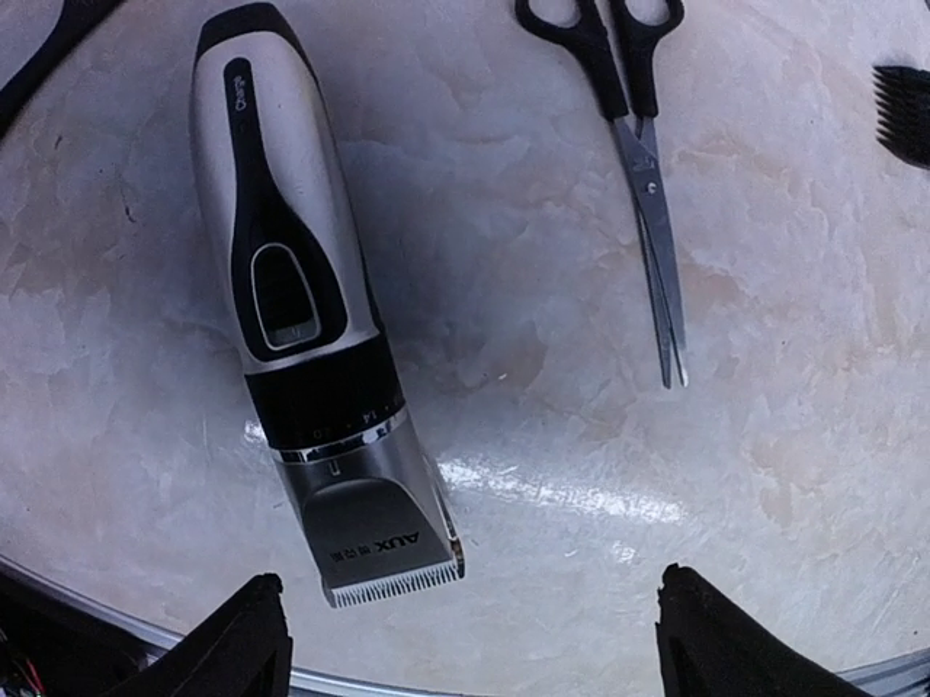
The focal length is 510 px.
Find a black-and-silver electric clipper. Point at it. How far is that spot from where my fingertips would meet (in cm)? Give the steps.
Where the fingertips would meet: pixel (472, 603), depth ≈ 9.4 cm
Black-and-silver electric clipper: pixel (364, 485), depth ≈ 12.3 cm
Ahead = object depth - fingertip depth = 12.3 - 9.4 = 2.9 cm
Right of the fingertips ≈ -2.7 cm
Down from the fingertips ≈ -1.7 cm
Total distance = √(ahead² + right² + down²) = √(2.9² + (-2.7)² + (-1.7)²) = 4.3 cm
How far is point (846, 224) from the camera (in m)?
0.168
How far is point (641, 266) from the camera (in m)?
0.160
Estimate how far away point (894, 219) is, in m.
0.172
